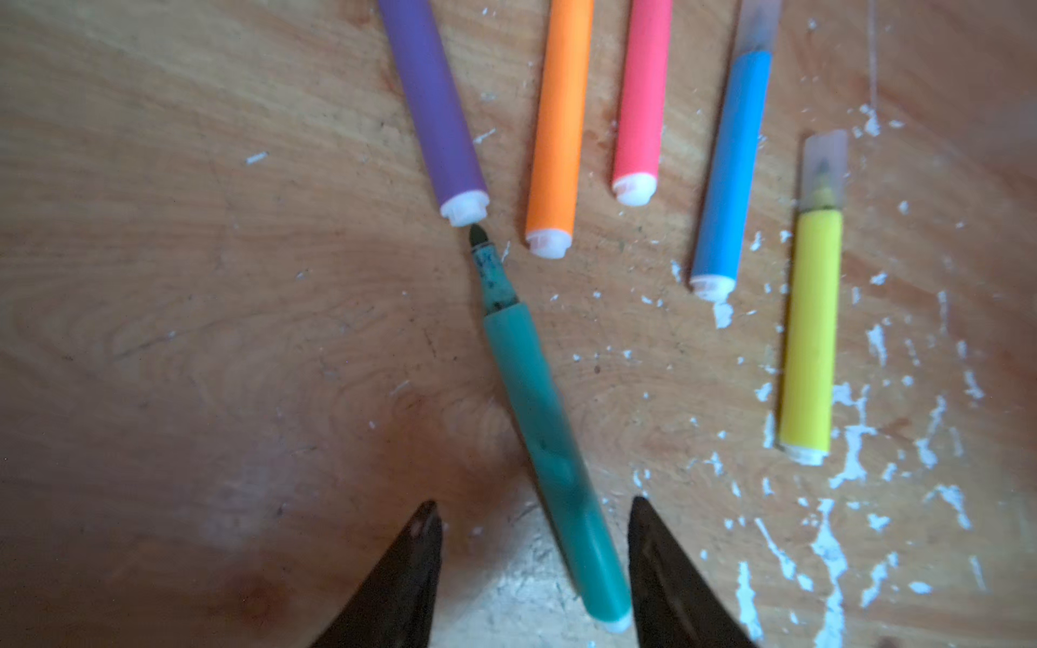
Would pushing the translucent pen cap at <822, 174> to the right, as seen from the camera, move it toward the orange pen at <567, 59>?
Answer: no
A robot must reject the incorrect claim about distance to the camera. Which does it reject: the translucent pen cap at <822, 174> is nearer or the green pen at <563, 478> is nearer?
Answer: the translucent pen cap is nearer
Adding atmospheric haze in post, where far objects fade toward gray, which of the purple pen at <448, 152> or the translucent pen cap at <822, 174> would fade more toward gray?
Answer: the translucent pen cap
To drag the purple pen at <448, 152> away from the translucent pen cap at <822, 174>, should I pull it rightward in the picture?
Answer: no
